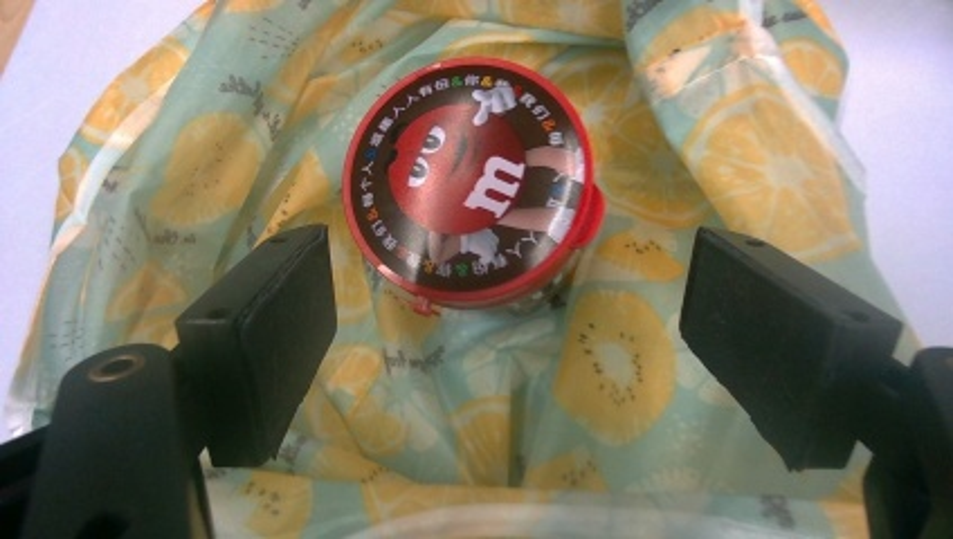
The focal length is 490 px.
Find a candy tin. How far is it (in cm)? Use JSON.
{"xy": [470, 180], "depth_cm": 12.1}
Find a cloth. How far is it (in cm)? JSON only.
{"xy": [630, 371], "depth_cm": 15.2}
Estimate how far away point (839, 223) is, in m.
0.124
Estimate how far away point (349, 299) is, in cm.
19.0
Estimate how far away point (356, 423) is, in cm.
17.2
